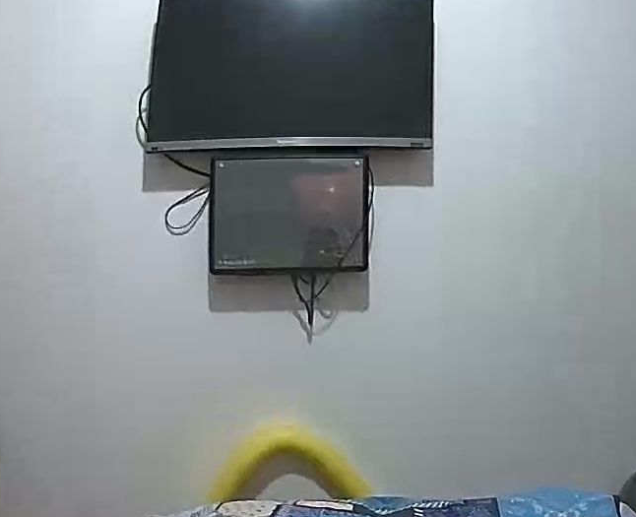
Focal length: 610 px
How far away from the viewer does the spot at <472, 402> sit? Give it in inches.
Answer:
62.3 in
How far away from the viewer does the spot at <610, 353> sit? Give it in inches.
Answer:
62.9 in
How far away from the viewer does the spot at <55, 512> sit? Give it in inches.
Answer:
60.4 in
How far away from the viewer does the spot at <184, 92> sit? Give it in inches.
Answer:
58.8 in
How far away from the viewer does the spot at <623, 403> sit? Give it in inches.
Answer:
63.0 in
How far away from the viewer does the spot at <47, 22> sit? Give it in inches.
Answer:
61.4 in
